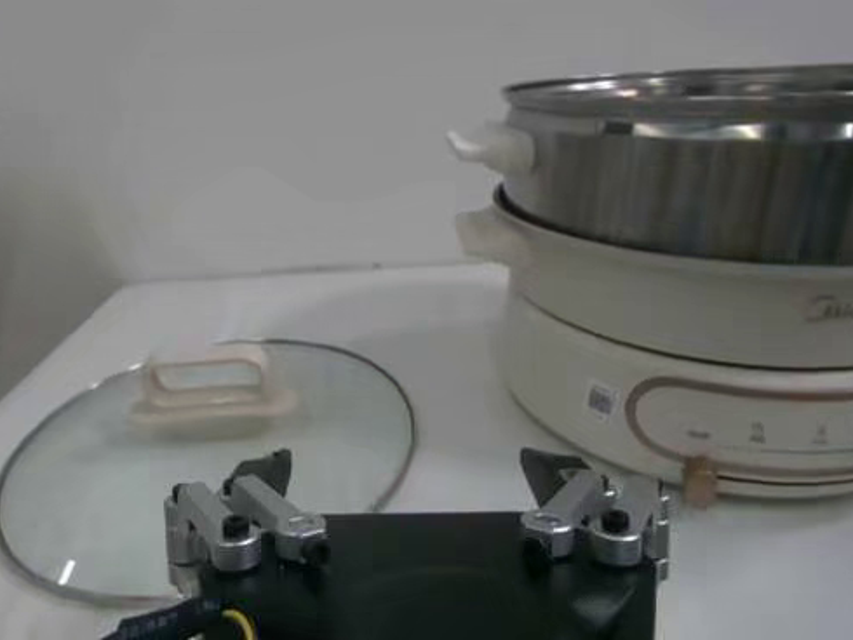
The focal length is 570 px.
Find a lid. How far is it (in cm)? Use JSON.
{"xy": [161, 430], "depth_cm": 42.2}
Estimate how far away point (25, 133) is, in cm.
63.4
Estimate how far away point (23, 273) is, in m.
0.70
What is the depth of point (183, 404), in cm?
39.2
